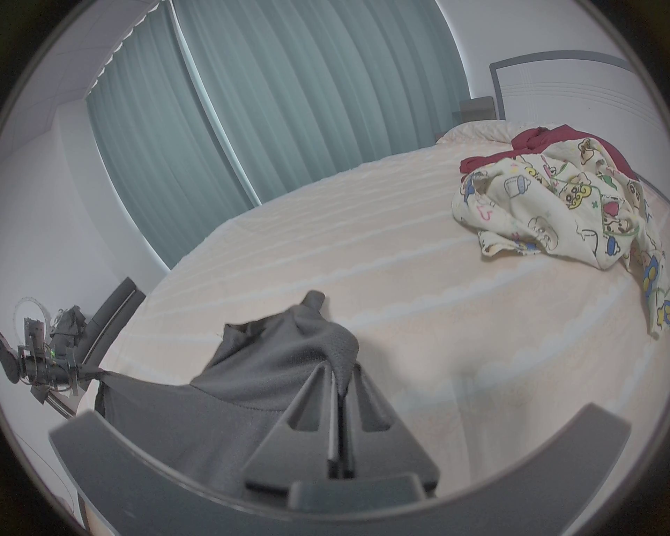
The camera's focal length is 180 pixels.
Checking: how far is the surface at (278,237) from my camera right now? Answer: 0.429 m.
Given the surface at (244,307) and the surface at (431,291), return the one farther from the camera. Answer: The surface at (244,307).
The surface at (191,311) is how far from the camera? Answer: 0.309 m.
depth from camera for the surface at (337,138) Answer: 1.065 m.
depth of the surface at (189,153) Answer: 1.039 m.
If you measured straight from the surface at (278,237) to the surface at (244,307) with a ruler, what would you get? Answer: 0.222 m.
